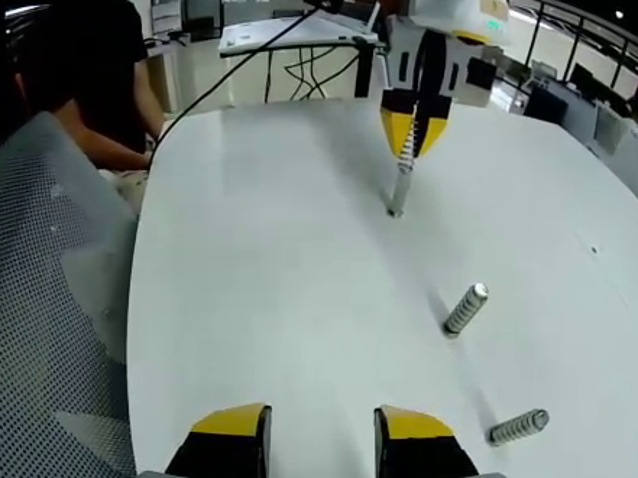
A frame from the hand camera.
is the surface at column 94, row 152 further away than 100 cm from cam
No
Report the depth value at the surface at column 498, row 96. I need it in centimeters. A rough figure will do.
388 cm
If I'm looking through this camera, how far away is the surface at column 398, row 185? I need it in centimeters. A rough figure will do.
30 cm
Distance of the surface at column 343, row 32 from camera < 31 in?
Yes
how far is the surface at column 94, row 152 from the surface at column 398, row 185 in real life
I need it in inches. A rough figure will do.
27 in
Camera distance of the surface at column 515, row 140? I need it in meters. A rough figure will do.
0.56 m
